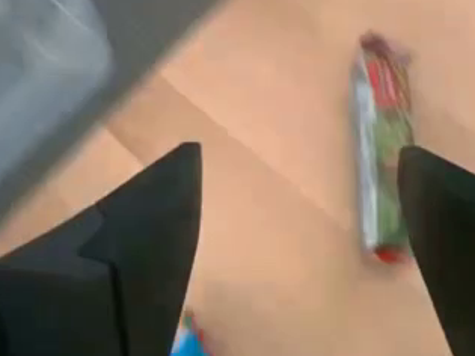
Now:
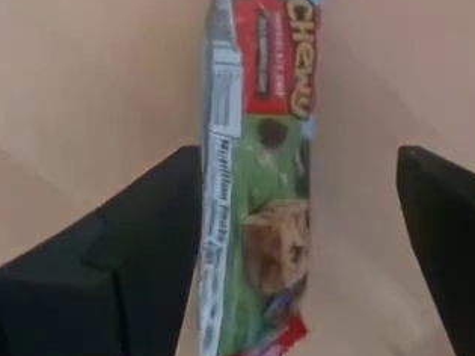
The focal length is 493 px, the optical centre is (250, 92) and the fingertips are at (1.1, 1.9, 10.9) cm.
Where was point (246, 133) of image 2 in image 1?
[378, 116]
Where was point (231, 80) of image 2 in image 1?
[367, 95]
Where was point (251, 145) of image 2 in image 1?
[381, 121]
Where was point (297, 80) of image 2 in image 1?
[400, 93]
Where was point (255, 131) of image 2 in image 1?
[383, 115]
